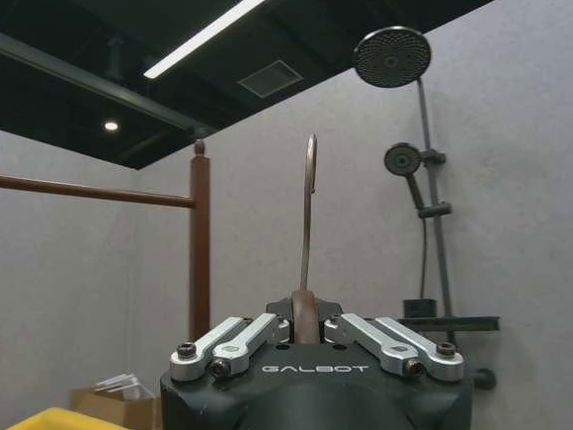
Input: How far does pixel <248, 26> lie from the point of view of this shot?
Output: 3.6 metres
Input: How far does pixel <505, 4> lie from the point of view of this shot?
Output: 1.3 metres
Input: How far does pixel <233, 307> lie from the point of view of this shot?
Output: 1.9 metres
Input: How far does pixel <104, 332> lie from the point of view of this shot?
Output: 2.4 metres
